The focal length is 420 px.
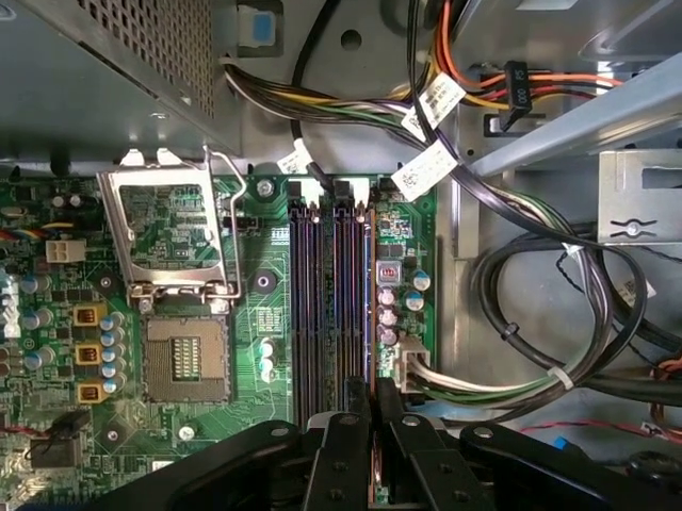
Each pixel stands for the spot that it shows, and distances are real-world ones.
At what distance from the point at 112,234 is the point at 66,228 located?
0.03 meters

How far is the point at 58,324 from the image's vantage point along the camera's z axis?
0.657ft

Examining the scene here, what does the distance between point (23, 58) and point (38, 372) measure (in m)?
0.17

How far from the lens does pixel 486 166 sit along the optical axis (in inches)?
6.51

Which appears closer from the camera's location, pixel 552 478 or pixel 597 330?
pixel 552 478

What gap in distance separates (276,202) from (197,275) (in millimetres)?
49

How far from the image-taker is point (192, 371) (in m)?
0.20

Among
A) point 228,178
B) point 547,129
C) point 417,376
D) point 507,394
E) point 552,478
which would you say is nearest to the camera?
point 552,478

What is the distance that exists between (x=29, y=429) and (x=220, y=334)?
0.11m

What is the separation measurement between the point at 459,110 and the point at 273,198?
0.10 metres

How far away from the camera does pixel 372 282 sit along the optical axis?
0.19m

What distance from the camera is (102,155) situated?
0.19m

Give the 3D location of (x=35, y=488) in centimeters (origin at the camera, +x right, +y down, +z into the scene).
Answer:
(-15.1, 11.3, 20.6)

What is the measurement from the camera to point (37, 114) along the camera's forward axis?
0.407 ft

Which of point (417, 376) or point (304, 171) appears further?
point (304, 171)

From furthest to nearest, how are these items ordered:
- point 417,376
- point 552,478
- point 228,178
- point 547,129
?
point 228,178 > point 417,376 > point 547,129 > point 552,478

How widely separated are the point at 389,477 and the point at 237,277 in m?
0.12

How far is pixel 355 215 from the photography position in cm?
18.6

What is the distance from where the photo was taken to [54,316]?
0.656 ft

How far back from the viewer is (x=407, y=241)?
19.7 centimetres

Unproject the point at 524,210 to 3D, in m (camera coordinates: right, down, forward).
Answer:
(0.075, -0.020, 0.171)

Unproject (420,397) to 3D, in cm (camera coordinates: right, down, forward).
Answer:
(3.4, 6.0, 18.2)

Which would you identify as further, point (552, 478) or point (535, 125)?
point (535, 125)
